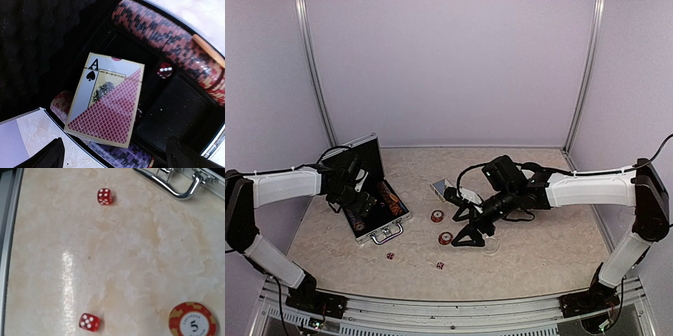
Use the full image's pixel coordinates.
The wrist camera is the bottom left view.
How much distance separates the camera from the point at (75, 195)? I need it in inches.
It's about 12.0 in away.
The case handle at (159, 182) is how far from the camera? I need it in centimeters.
Its depth is about 27.5 cm.
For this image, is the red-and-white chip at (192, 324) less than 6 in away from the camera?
no
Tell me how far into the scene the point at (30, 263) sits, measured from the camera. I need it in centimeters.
It's roughly 27.3 cm from the lens.
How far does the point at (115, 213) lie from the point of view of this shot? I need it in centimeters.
The point at (115, 213) sits about 28.1 cm away.
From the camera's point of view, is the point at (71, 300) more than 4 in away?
yes
